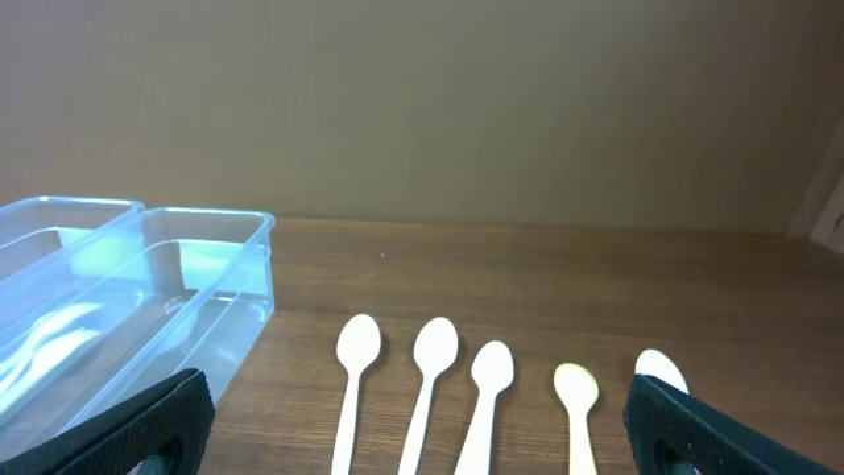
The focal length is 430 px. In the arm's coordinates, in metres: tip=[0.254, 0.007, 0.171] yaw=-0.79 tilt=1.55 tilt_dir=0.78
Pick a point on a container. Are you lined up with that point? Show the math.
Container: at (110, 321)
Going straight down, the gripper lands: below the picture
Offset right in the picture ≈ -0.285 m
Offset up in the picture ≈ 0.248 m
Picture right, in the arm's axes = (cos(yaw), sin(yaw)) = (cos(-0.79), sin(-0.79)) = (0.704, -0.710)
Picture up, in the arm's axes = (-sin(yaw), cos(yaw)) = (0.710, 0.704)
Move = offset right * picture right + offset up * picture up = -0.285 * (0.704, -0.710) + 0.248 * (0.710, 0.704) = (-0.025, 0.377) m
Goal = tip + move = (0.254, 0.007) + (-0.025, 0.377) = (0.229, 0.384) m
Distance to move = sqrt((-0.025)^2 + 0.377^2) = 0.378 m
Lined up (within 0.02 m)? 0.378 >= 0.02, so no
